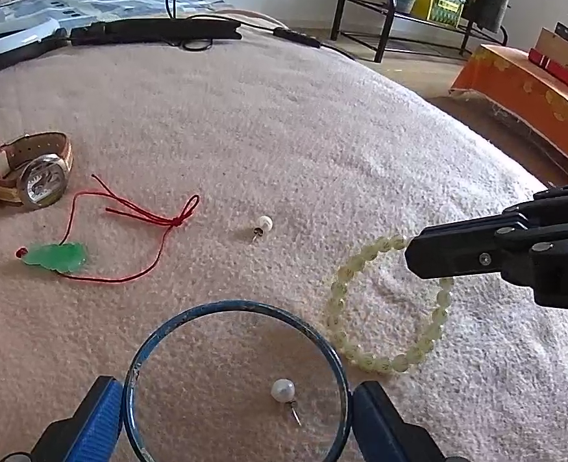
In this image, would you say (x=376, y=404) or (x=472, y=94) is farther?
(x=472, y=94)

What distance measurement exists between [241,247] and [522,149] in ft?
5.18

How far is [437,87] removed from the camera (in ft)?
5.51

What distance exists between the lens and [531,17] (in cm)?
220.5

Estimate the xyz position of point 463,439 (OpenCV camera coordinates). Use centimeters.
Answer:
(7.9, 8.4, 14.1)

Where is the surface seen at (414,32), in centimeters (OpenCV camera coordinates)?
(87.3, -130.1, 230.1)

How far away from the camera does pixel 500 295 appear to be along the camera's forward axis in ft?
0.70

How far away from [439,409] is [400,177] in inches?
6.80

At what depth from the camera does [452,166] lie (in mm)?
322

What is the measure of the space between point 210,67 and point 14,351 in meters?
0.34

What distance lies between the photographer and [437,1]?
1.82m

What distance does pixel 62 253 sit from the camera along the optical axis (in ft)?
0.54

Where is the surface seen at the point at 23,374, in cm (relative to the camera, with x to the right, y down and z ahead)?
(-9.8, 5.2, 12.1)

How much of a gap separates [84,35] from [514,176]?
497mm

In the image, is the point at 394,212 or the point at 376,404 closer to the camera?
the point at 376,404

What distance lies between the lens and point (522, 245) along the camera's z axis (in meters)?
0.12

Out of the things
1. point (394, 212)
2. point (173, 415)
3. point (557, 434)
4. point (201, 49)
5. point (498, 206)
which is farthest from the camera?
point (201, 49)

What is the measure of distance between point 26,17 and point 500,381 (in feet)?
3.03

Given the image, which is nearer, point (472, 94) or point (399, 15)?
point (472, 94)

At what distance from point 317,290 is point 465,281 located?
9.5 centimetres

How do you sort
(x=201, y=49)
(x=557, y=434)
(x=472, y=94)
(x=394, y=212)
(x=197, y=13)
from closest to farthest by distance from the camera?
1. (x=557, y=434)
2. (x=394, y=212)
3. (x=201, y=49)
4. (x=197, y=13)
5. (x=472, y=94)

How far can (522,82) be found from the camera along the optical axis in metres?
1.32

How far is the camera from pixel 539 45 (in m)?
1.45
